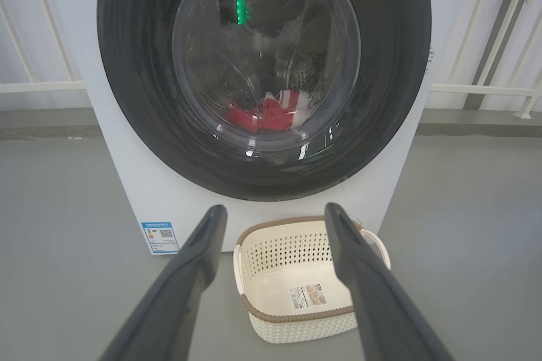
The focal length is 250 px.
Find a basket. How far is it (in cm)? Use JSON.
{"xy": [294, 295], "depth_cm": 56.5}
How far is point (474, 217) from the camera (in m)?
0.768
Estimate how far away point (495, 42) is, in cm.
111.1
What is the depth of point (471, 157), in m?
1.056
